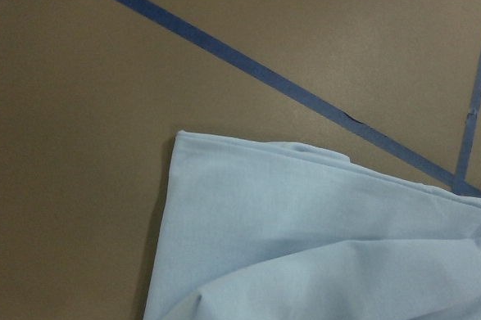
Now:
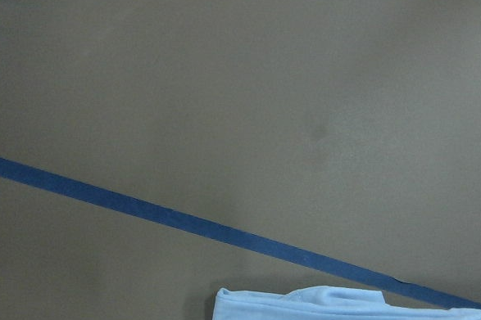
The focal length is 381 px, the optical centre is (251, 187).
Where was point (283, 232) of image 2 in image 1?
[237, 35]
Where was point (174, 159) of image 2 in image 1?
out of view
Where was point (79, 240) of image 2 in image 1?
out of view
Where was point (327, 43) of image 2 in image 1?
out of view
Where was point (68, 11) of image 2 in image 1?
out of view
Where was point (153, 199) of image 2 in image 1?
out of view
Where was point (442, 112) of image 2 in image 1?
out of view
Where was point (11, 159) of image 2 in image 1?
out of view
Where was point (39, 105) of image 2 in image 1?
out of view
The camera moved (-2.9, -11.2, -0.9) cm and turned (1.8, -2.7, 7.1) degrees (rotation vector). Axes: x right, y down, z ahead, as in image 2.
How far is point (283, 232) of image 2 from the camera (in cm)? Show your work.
Same point in image 1: (237, 35)
Lens distortion: small
With the camera's turn undone = (237, 35) rotated by (-1.8, 2.7, -7.1) degrees = (237, 51)
Disparity in y = 51 - 232 = -181 px
Pixels from centre = 51 - 187 = -136 px
Depth = (focal length * move down - pixels from centre * move ahead) / disparity = (381 * (-11.2) - (-136) * (-0.9)) / (-181) = (-4267.2 - 122.4) / (-181) = -4389.6 / (-181) = 24.3 cm
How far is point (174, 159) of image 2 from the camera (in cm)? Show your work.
Same point in image 1: out of view, so can't triangulate
Depth ~ 23.3 cm
